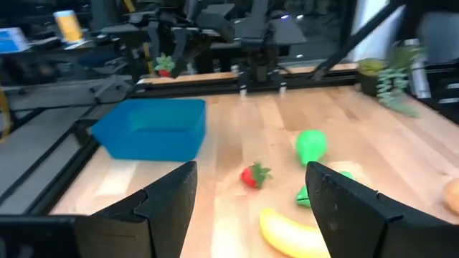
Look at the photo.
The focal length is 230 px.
Prompt: Sweeping your gaze up the frame from its lower edge, which would you notice first, the banana or the small red toy strawberry seen at (x=254, y=175)?
[A] the banana
[B] the small red toy strawberry
Response: A

Prompt: If objects in the photo were listed from top to bottom, which of the banana or the small red toy strawberry seen at (x=254, y=175) would come earlier?
[A] the banana
[B] the small red toy strawberry
Response: B

